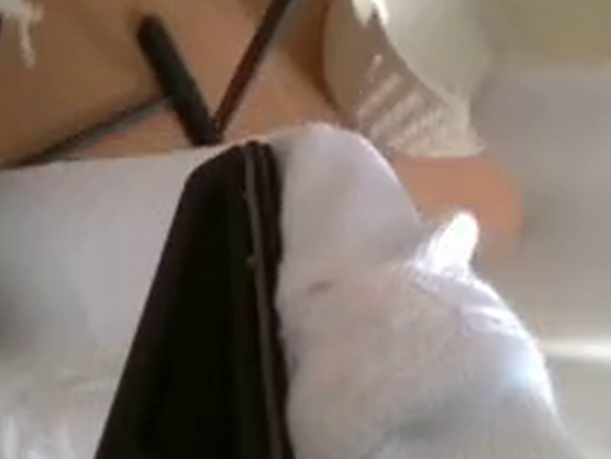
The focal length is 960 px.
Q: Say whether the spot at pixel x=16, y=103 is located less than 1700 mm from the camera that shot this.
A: Yep
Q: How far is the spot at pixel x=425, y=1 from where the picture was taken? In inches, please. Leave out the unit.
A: 59.7
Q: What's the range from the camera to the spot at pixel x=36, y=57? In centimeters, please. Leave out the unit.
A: 134.5
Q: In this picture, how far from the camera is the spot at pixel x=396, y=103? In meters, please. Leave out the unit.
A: 1.276
